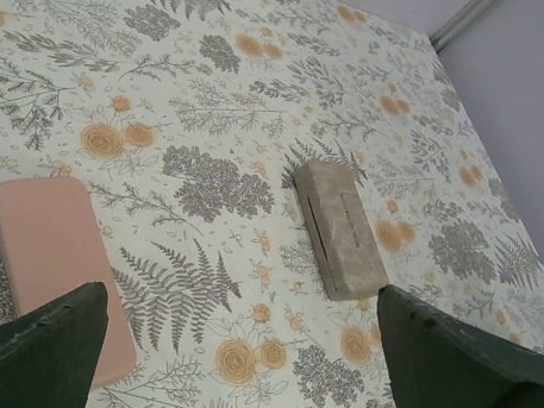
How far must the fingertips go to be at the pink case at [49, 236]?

Approximately 235 millimeters.

